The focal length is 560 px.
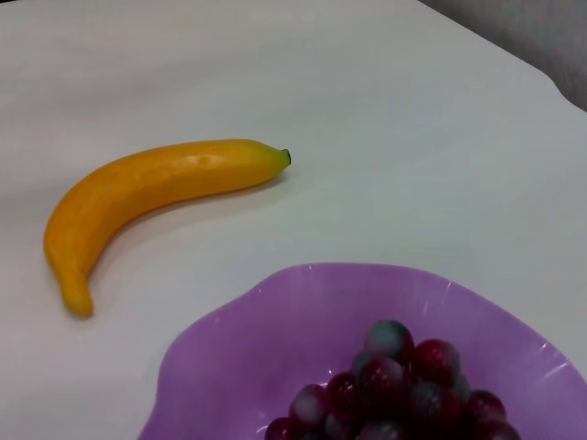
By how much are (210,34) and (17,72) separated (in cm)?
19.8

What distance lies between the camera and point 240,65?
0.570 m

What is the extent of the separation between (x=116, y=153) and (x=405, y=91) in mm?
286

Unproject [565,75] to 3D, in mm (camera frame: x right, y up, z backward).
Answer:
(304, 163, -628)

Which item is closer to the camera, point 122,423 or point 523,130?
point 122,423

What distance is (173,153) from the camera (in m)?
0.399

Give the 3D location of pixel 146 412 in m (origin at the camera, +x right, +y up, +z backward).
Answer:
(-0.078, -0.103, -0.299)

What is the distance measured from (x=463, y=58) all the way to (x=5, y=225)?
0.488 metres

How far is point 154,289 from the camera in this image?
35.7 centimetres

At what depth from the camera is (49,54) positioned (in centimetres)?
55.3

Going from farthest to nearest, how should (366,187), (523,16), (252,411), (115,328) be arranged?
(523,16)
(366,187)
(115,328)
(252,411)

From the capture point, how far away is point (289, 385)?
0.990 ft

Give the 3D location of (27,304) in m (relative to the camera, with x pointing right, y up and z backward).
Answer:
(-0.161, -0.051, -0.342)

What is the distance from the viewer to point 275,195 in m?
0.432

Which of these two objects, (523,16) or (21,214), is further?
(523,16)

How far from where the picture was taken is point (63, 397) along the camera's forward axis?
301 millimetres

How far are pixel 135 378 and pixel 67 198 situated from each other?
0.421ft

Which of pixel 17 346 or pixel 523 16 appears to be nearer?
pixel 17 346

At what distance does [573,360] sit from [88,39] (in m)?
0.527

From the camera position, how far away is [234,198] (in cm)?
42.5

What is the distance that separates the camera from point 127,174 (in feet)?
1.247

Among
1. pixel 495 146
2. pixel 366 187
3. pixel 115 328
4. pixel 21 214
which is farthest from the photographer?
pixel 495 146

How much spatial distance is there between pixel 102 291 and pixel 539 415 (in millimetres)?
259
